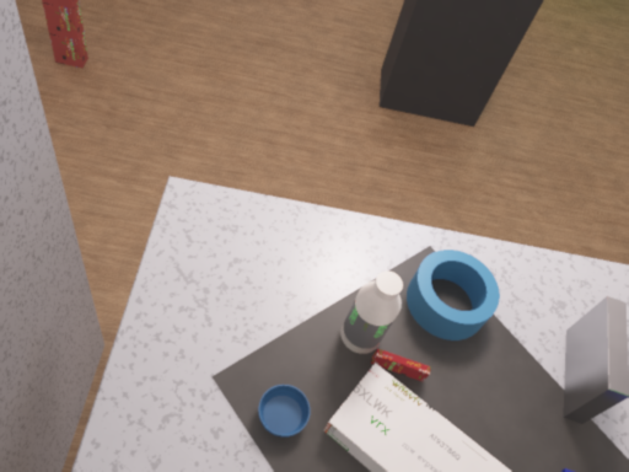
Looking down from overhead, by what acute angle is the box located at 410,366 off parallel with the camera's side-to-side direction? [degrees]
Roughly 16 deg.
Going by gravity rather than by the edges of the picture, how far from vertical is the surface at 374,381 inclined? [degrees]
Roughly 90 deg.
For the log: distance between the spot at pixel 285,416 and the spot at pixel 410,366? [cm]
Roughly 16 centimeters.
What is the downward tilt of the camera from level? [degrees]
Roughly 53 deg.
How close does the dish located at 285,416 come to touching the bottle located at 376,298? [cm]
Roughly 9 centimeters.
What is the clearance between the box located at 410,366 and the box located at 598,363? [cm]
Roughly 18 centimeters.
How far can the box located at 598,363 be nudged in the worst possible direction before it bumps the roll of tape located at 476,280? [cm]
Roughly 12 centimeters.
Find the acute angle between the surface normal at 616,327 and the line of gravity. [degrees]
Roughly 0 deg.
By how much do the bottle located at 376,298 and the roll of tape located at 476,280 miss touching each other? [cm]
Roughly 5 centimeters.
